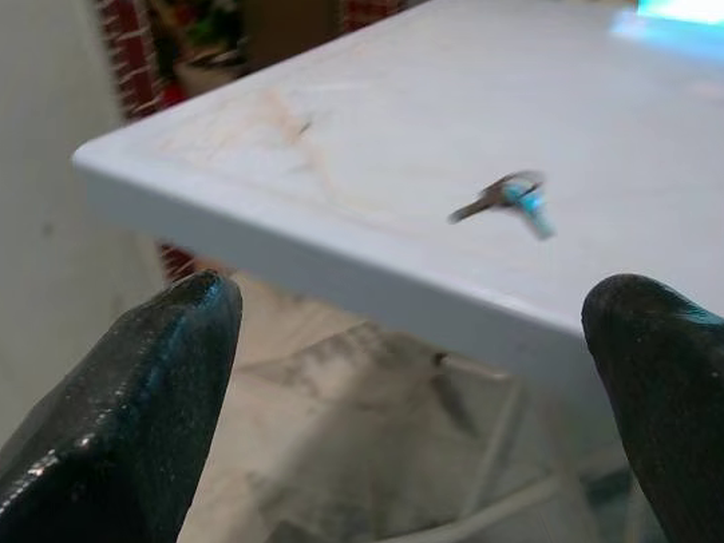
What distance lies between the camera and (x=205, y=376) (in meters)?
0.082

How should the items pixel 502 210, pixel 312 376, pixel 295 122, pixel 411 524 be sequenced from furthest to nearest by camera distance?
1. pixel 312 376
2. pixel 411 524
3. pixel 295 122
4. pixel 502 210

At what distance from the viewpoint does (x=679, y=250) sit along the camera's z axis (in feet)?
0.942

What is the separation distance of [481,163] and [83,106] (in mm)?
719

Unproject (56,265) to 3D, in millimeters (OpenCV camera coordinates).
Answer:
(-470, -9, 830)

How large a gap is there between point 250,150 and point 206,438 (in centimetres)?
33.1

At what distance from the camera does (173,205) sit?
1.131ft

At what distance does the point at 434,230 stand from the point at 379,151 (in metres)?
0.107

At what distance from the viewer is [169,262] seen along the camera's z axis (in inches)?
38.59

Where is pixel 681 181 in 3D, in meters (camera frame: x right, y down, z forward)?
(0.207, -0.058, 0.347)

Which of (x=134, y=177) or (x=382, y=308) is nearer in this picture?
(x=382, y=308)

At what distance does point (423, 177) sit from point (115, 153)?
22.4cm

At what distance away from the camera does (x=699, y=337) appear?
0.072 m

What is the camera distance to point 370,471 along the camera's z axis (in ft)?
3.199

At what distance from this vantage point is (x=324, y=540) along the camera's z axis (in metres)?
0.885

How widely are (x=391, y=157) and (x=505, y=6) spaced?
2.064ft

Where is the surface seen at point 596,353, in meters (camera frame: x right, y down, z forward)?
(0.044, 0.015, 0.101)

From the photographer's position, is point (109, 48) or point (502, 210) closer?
point (502, 210)

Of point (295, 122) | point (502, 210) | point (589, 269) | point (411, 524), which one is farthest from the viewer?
point (411, 524)

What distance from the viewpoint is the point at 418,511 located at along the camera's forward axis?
91.2cm

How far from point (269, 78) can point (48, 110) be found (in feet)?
1.595

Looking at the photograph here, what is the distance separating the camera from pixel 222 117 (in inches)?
17.28

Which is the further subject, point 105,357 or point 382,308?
point 382,308
